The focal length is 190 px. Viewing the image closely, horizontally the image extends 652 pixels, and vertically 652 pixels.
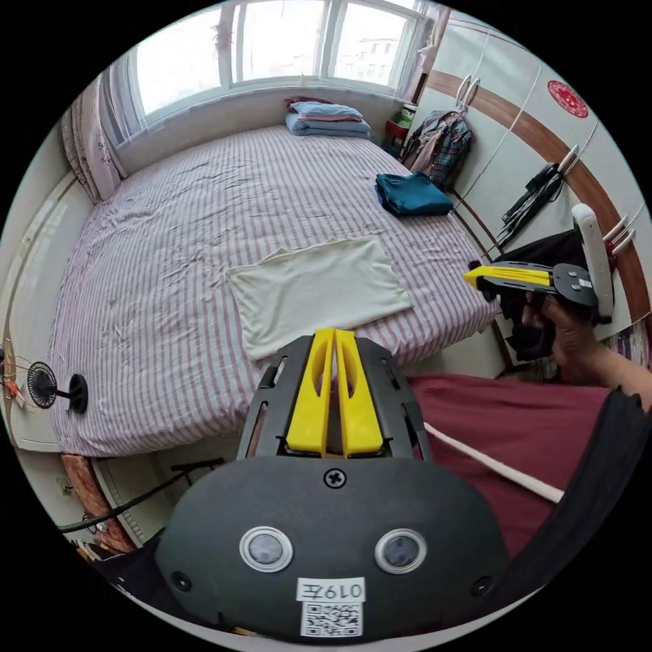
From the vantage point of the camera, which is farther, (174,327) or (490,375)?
(490,375)

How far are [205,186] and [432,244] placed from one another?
3.813ft

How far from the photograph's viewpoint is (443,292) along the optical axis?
62.2 centimetres

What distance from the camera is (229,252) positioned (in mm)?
593

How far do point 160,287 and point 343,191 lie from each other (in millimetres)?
882

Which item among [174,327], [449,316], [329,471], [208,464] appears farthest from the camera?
[208,464]

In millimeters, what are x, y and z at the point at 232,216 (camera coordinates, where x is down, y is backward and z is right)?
(-468, -653, -397)

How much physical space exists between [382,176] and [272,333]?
0.873 m

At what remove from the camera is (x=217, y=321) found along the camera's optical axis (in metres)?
0.520

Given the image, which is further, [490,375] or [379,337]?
[490,375]

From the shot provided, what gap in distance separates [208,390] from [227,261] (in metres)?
0.428

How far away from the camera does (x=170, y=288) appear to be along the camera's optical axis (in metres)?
0.530

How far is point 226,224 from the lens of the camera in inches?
25.21

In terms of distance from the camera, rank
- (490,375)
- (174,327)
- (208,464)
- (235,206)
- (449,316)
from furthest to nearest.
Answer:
(490,375), (208,464), (235,206), (449,316), (174,327)

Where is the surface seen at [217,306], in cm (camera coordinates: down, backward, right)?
(-7.2, -53.3, -34.4)

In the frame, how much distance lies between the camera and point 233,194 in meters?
0.693

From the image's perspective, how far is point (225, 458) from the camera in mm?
861

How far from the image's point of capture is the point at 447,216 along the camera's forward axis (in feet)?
2.522

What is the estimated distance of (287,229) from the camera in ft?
2.126

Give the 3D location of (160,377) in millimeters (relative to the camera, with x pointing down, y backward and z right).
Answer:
(148, -437, -514)

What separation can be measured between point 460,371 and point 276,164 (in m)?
1.806

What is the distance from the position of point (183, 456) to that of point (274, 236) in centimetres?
134.1
